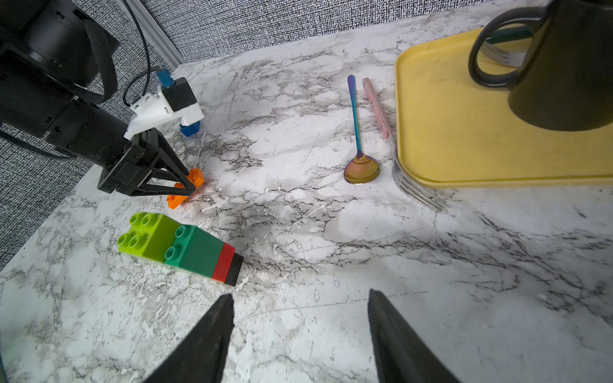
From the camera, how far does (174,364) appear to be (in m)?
0.060

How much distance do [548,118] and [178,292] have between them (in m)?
0.430

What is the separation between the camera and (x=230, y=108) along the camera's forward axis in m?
0.461

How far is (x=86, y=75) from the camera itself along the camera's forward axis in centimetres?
20.7

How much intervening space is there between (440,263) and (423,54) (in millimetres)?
279

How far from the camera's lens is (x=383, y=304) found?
0.083 m

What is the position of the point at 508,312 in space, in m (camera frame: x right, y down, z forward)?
(0.151, 0.086, 0.155)

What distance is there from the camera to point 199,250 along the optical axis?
18.1 cm

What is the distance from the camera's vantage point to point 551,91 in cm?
18.4

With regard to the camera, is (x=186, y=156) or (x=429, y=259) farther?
(x=186, y=156)

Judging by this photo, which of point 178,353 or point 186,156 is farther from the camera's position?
point 186,156

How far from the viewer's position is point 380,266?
20.0cm

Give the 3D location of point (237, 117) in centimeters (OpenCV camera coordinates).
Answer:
(-12.4, -12.7, 42.9)

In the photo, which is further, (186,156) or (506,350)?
(186,156)

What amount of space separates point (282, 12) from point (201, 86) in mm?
270

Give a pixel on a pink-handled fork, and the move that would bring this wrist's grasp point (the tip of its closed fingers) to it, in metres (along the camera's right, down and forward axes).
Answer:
(414, 189), offset (0.114, -0.048, 0.118)

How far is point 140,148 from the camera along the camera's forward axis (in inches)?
9.94

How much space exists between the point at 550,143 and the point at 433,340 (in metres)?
0.198
